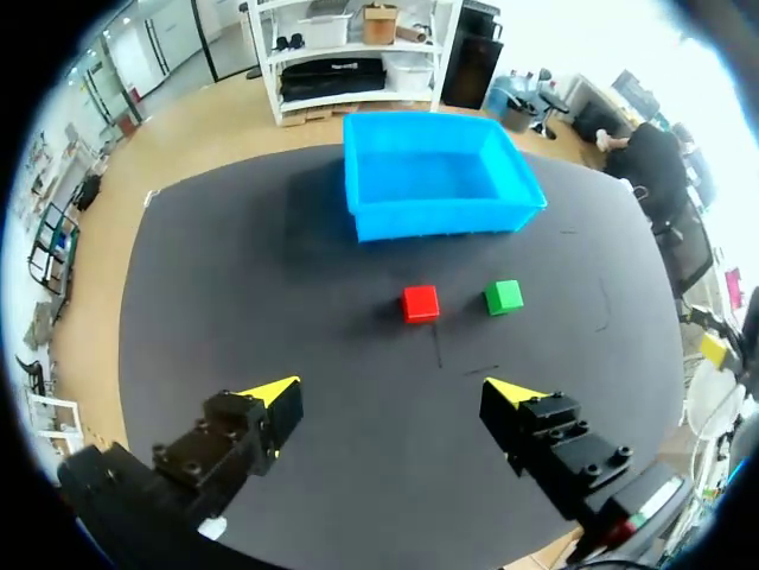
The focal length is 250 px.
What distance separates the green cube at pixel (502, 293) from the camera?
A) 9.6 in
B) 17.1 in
A
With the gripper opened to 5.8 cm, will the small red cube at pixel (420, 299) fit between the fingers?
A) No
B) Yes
B
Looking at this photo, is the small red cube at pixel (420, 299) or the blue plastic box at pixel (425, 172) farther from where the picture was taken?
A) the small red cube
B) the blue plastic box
B
